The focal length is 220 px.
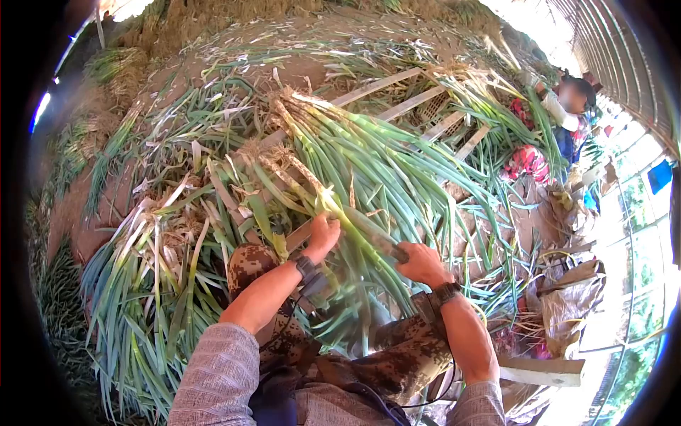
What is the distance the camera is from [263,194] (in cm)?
62.8

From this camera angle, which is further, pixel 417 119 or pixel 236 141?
pixel 417 119

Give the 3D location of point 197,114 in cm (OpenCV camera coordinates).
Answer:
(-97.1, -62.4, 96.5)

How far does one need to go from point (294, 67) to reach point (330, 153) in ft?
3.752

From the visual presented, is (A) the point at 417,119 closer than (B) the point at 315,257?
No

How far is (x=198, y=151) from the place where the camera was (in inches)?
33.84

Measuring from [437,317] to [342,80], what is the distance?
1501 millimetres

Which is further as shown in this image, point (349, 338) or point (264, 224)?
point (349, 338)

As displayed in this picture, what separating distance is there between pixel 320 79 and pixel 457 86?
909 mm

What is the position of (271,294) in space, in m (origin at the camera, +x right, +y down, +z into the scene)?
(-0.156, 0.145, 0.365)

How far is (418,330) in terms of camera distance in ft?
1.408

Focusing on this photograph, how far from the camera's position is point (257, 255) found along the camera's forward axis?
41.0cm

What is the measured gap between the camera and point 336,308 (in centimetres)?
83.2

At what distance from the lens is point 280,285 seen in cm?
38.8

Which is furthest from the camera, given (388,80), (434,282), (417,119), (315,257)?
(417,119)

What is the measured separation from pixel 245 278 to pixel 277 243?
19.2 cm

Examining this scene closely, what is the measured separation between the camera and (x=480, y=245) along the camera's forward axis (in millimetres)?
1044

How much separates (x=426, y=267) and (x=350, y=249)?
224 mm

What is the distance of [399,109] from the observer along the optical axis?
2.832 ft

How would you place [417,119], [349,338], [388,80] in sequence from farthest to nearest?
[417,119]
[388,80]
[349,338]

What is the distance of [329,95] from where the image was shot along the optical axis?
1.215 metres

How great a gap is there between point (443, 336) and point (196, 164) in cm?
118.1

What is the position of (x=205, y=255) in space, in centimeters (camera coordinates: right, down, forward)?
(-63.3, 16.5, 75.2)
